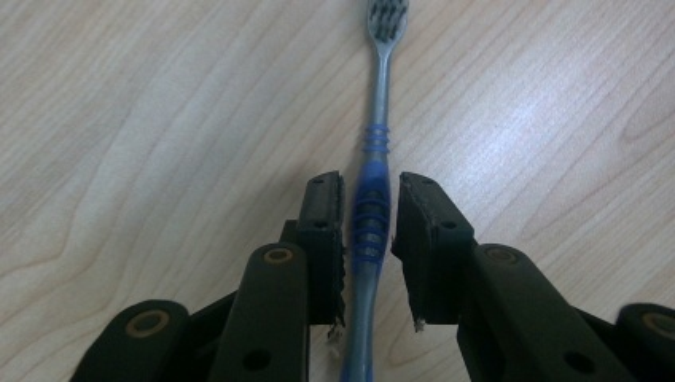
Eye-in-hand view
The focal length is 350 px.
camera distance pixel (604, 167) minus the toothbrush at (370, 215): 2.4 cm
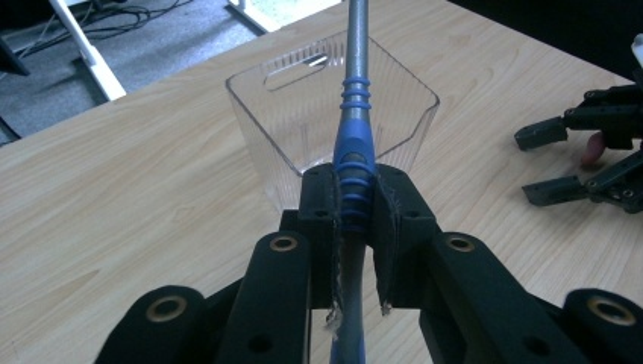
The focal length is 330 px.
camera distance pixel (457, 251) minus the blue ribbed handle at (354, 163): -3.3 cm
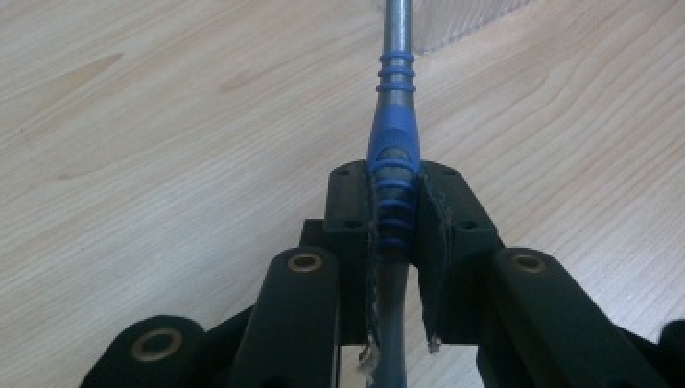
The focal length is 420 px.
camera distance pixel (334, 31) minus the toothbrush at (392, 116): 12.5 cm
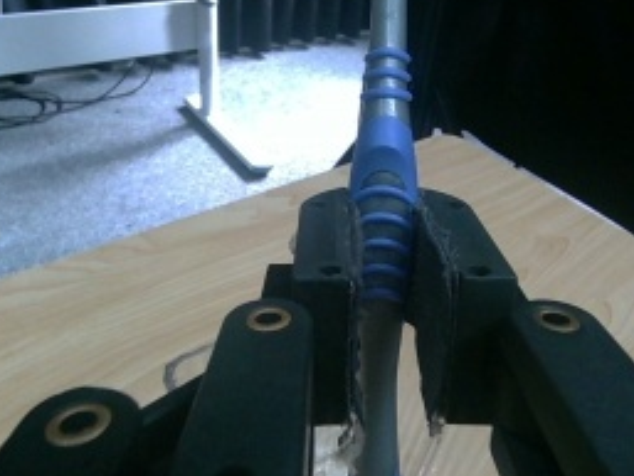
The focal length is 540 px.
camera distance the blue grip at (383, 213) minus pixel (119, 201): -132.7 cm
